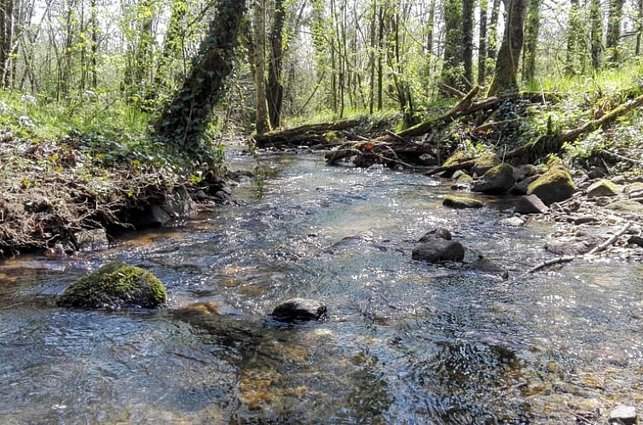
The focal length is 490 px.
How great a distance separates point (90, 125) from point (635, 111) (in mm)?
10968

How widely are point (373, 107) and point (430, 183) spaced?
14.6m

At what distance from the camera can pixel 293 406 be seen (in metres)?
2.97

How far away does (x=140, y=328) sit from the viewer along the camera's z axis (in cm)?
402

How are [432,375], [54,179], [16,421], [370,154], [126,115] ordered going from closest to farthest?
1. [16,421]
2. [432,375]
3. [54,179]
4. [126,115]
5. [370,154]

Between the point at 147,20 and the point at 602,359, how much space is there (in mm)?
13700

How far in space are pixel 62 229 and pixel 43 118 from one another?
2806 mm

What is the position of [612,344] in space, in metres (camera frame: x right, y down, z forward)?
(2.22, 1.00, 3.71)

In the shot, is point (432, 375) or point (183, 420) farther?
point (432, 375)

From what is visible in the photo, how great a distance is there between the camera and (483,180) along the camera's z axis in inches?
420

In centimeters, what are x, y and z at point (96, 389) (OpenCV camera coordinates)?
(-143, 112, 309)

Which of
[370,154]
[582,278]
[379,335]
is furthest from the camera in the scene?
[370,154]

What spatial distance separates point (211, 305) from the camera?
4.59 metres

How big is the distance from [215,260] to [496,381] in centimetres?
376

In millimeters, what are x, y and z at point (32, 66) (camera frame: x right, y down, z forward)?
(-10917, -5531, 18391)

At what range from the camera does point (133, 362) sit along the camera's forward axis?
3.47 meters

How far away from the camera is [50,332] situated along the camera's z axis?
387 cm

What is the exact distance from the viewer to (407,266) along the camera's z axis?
5773mm

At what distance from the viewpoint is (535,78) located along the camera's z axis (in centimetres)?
1636

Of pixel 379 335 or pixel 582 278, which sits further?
pixel 582 278

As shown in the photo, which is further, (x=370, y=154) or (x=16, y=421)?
(x=370, y=154)

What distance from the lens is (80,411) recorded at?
2.85 m

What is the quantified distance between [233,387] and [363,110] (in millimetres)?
24320
